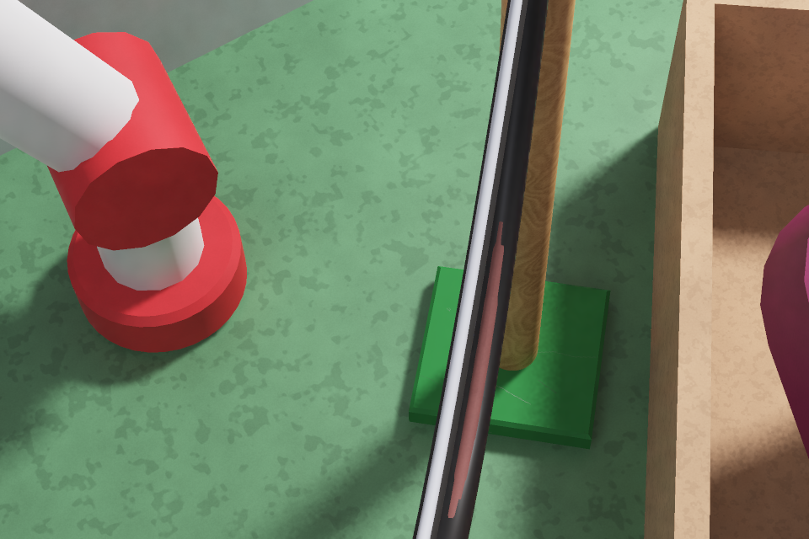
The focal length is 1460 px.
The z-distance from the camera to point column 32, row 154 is 0.639m.
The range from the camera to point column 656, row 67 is 0.863m.
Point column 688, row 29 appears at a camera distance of 0.722m.
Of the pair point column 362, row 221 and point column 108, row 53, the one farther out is point column 362, row 221.
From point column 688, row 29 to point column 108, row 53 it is 0.281m.
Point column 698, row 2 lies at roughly 0.731m from the camera.
